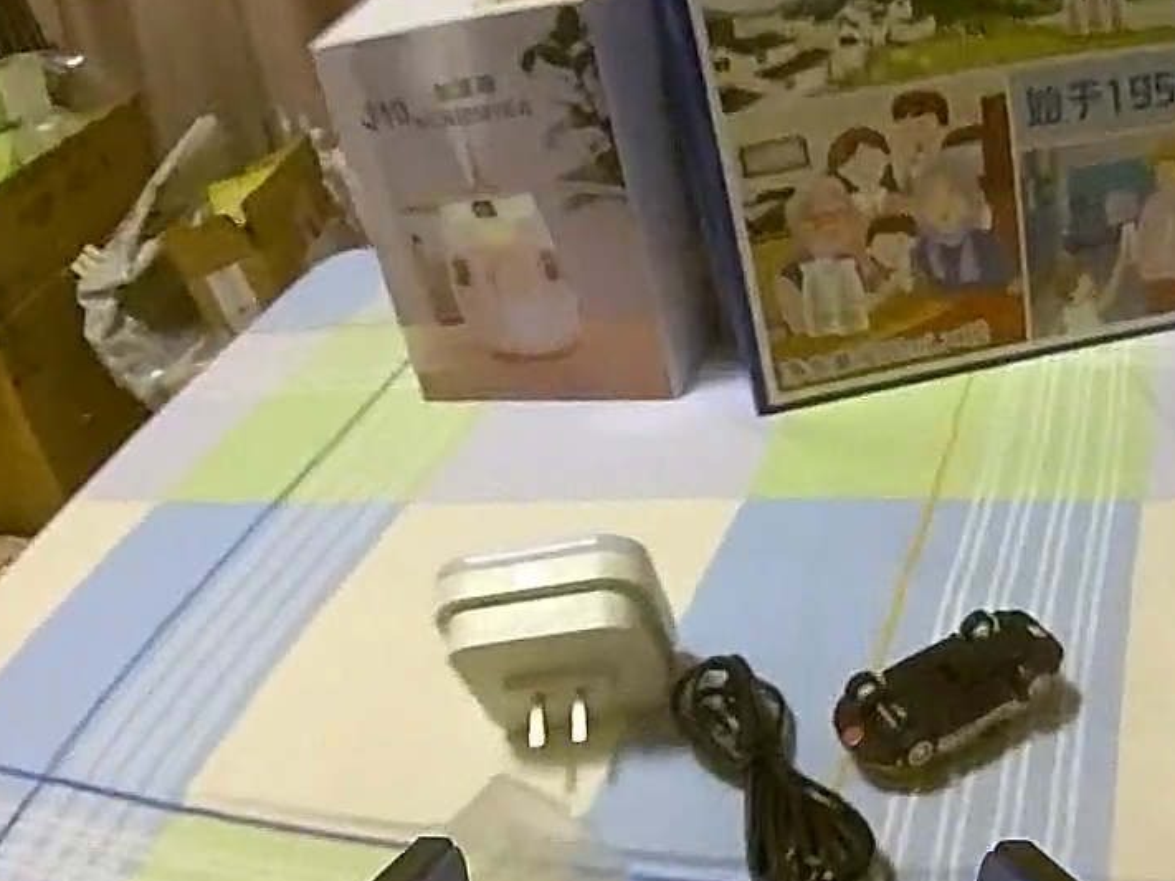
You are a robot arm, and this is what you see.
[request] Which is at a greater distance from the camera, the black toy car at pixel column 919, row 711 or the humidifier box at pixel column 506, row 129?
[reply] the humidifier box
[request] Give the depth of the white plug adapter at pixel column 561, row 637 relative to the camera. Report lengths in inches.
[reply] 13.2 in
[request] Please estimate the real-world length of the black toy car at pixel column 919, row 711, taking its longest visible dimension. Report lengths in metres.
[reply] 0.065 m
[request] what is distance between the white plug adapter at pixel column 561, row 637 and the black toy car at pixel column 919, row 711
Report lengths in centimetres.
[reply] 9.8 cm
